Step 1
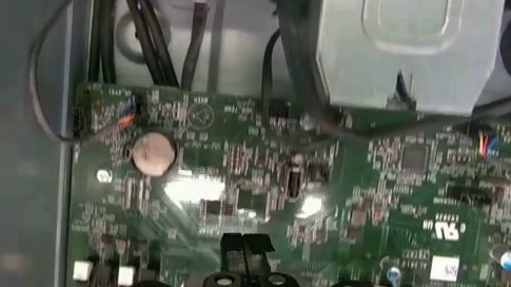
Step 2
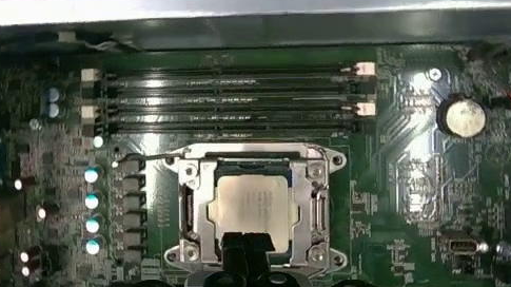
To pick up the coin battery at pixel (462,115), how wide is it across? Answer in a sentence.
The real width of the coin battery at pixel (462,115) is roughly 2.6 centimeters.
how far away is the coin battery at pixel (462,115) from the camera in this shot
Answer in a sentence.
The distance between the lens and the coin battery at pixel (462,115) is 22.1 centimeters.
